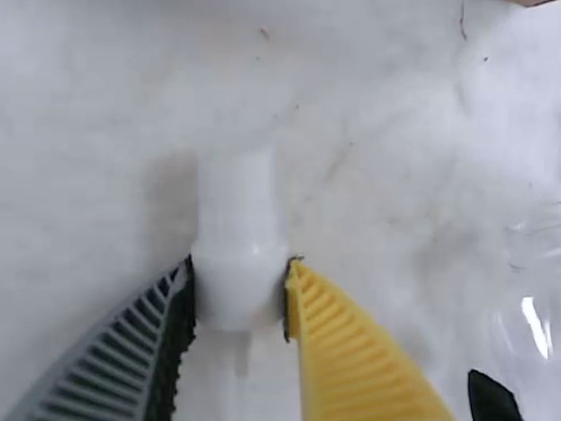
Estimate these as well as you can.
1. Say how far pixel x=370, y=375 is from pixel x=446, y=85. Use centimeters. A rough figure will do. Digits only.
13
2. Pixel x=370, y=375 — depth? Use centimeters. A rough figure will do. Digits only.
9
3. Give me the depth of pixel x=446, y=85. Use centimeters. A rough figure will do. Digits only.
19
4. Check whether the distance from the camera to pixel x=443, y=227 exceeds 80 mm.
Yep.
